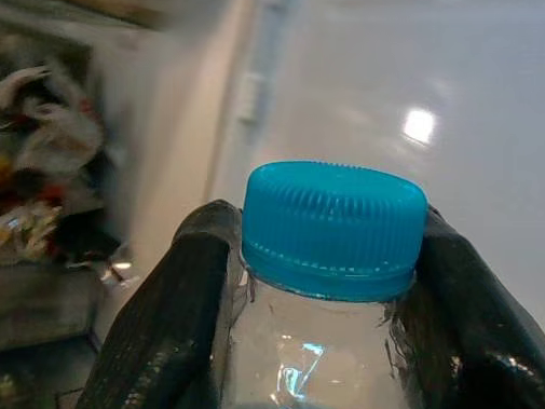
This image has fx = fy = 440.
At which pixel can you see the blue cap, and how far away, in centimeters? <332, 223>, 6.4 centimetres
